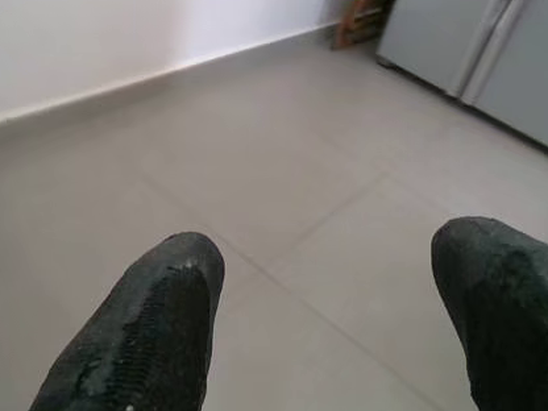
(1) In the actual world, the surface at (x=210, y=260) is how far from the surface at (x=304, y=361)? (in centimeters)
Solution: ~89cm
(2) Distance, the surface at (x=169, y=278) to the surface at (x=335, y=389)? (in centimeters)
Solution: ~90cm
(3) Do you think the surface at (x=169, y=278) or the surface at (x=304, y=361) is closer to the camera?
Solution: the surface at (x=169, y=278)
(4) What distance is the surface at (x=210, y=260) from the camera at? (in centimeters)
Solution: ~10cm
